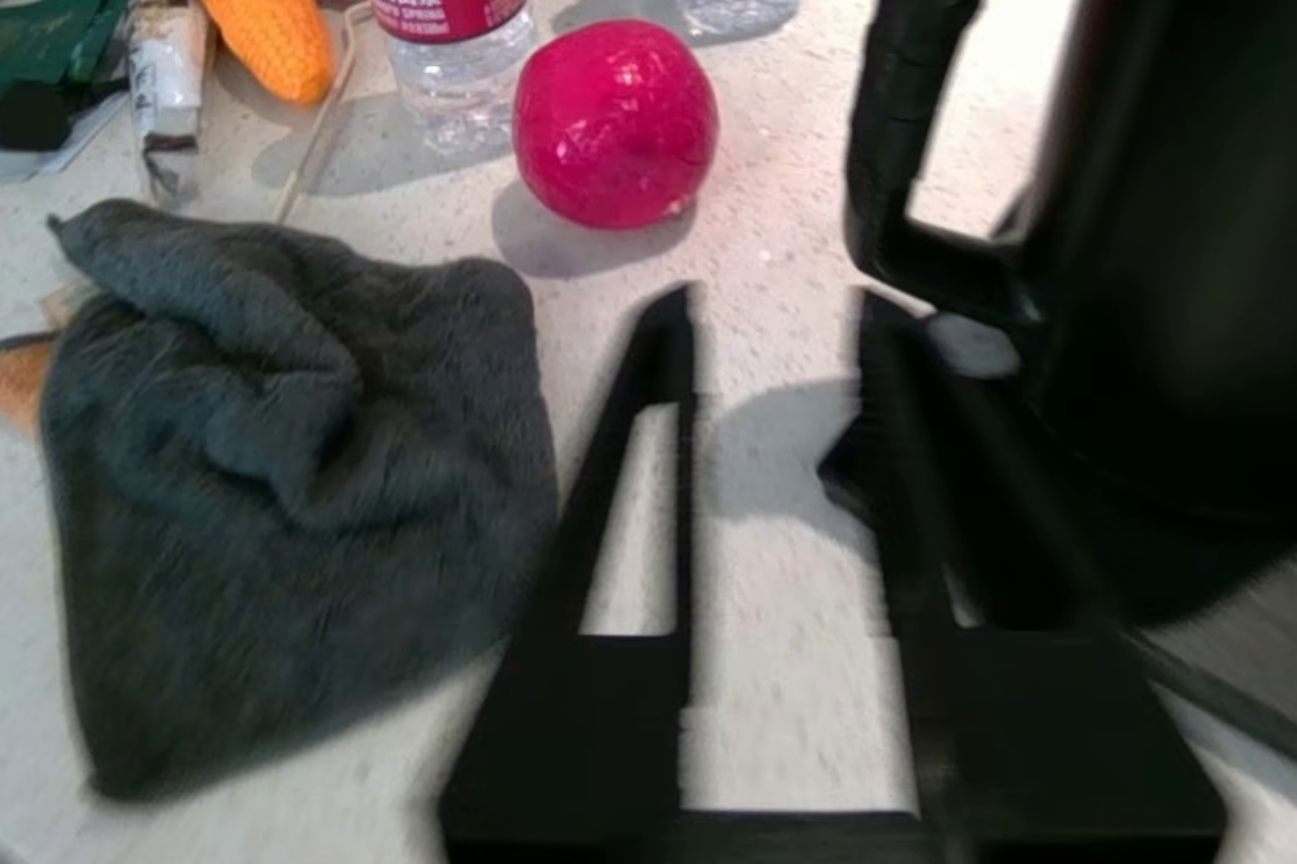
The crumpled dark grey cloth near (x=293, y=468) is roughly 17 centimetres across.
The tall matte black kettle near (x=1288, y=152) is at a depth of 23 centimetres.
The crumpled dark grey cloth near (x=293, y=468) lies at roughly 33 centimetres from the camera.
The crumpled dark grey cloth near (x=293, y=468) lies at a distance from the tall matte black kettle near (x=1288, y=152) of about 29 centimetres.
